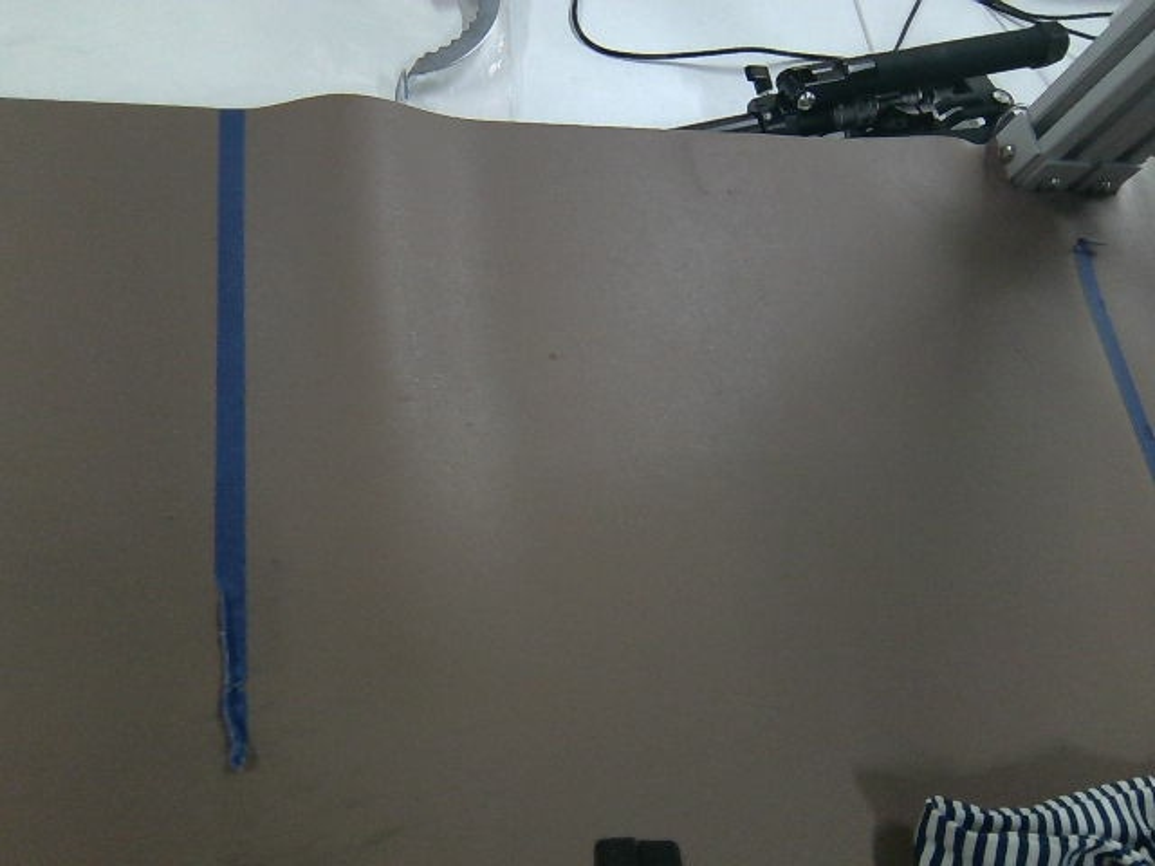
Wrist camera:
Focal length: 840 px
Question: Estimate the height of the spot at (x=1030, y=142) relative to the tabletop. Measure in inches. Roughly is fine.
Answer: 1

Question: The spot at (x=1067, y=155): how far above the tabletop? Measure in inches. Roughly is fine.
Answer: 1

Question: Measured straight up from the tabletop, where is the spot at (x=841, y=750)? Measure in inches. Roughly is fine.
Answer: 0

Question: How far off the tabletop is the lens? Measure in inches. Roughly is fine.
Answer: 12

